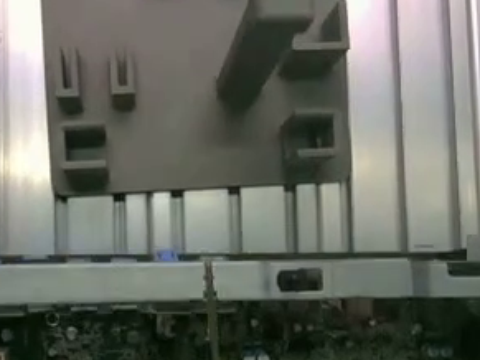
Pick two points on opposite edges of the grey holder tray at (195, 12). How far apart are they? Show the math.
True size ≈ 20.0 cm
Opposite edges: (45, 38), (345, 21)
Size in pixels = sqrt((345 - 45)^2 + (38 - 21)^2) = 300 px
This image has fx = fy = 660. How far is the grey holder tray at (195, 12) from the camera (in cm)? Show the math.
Distance = focal length * true size / size in pixels = 660 * 20.0 / 300 = 44.0 cm
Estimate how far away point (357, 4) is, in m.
0.469
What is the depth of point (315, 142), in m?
0.436
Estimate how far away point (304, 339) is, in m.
0.432
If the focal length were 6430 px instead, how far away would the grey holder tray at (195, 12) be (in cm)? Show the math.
Distance = focal length * true size / size in pixels = 6430 * 20.0 / 300 = 428.7 cm
